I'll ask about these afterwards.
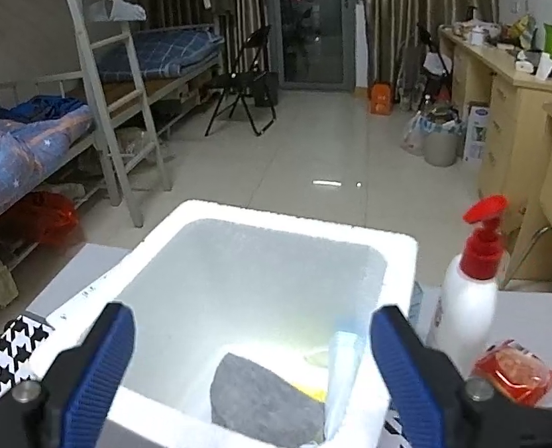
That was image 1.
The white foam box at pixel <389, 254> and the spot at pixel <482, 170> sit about 200.4 centimetres from each other.
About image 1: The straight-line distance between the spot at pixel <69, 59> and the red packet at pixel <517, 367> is 333.8 centimetres.
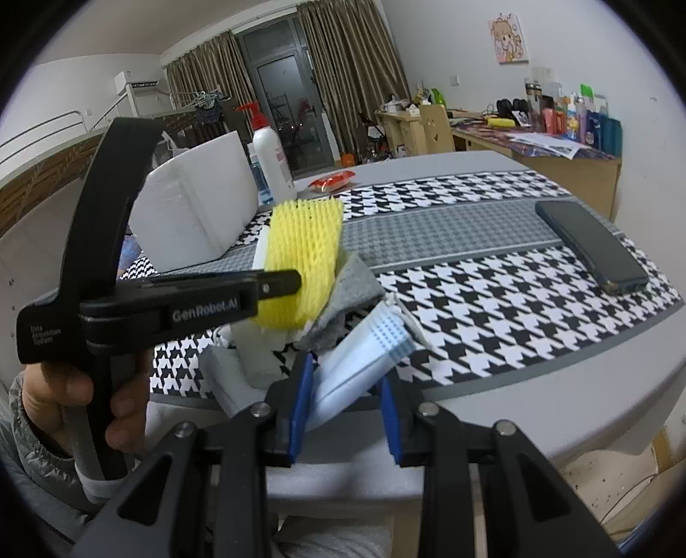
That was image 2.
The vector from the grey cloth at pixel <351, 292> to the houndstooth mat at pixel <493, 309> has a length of 10.5 centimetres.
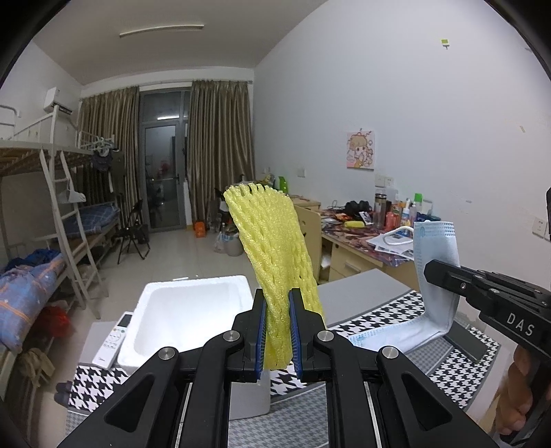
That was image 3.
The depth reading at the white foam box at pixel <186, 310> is 32.3 centimetres.
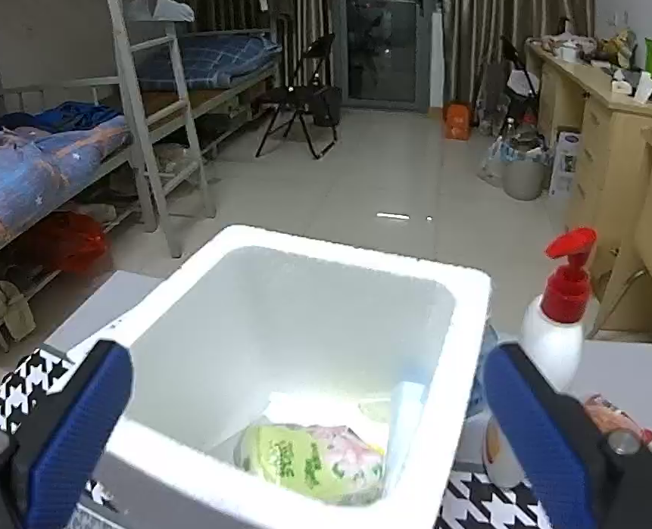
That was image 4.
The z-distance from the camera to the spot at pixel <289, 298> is 30.0 centimetres.
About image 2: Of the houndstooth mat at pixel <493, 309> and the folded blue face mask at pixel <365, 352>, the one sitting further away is the houndstooth mat.
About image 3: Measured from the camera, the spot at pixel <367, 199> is 151.1 centimetres away.
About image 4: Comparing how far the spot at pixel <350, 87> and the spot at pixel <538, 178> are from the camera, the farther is the spot at pixel <350, 87>.
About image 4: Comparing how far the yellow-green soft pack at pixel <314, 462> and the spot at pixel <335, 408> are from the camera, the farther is the spot at pixel <335, 408>.
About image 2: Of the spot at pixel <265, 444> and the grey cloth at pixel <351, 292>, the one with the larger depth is the grey cloth at pixel <351, 292>.
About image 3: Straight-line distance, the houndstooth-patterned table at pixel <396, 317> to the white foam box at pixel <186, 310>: 48.7 centimetres.
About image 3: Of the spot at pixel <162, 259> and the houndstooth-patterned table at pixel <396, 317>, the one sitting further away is the spot at pixel <162, 259>.
